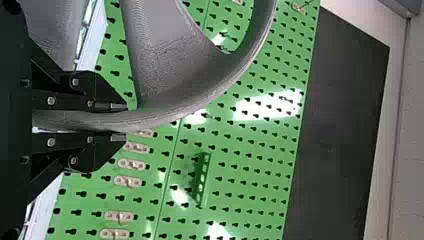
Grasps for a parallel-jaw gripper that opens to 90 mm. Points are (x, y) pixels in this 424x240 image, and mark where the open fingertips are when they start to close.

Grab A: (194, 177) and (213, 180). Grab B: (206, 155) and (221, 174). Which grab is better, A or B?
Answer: A

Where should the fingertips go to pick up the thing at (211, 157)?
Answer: [[195, 166], [212, 185]]

